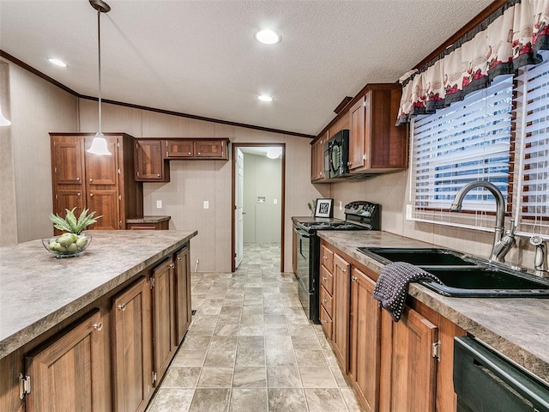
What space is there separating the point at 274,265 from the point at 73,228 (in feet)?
12.3

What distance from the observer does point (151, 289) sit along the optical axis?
1651 millimetres

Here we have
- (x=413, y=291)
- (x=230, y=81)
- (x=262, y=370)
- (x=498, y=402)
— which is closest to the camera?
(x=498, y=402)

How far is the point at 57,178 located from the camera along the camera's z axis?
12.2 ft

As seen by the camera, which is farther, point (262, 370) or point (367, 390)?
point (262, 370)

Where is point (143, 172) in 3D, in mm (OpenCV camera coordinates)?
(-2029, -512, 4156)

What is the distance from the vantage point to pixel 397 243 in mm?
1924

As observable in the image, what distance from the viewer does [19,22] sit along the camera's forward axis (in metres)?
2.31

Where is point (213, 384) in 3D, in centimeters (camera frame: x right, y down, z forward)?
(-43, 125, 188)

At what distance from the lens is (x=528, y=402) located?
22.5 inches

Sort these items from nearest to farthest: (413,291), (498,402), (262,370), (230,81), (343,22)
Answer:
(498,402), (413,291), (343,22), (262,370), (230,81)

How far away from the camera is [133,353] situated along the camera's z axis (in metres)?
1.39

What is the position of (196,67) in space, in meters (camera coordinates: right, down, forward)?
(-0.75, -1.33, 2.57)

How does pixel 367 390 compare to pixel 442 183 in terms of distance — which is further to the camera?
pixel 442 183

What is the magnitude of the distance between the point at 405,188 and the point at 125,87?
357cm

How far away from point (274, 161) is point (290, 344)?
17.4 ft

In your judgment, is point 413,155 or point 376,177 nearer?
point 413,155

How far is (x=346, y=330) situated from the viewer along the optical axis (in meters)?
1.84

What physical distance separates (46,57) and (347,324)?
4032 mm

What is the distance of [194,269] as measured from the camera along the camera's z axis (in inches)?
178

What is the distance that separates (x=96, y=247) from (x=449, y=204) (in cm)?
234

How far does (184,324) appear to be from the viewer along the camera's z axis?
2393 mm

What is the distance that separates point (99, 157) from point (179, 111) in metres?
1.33
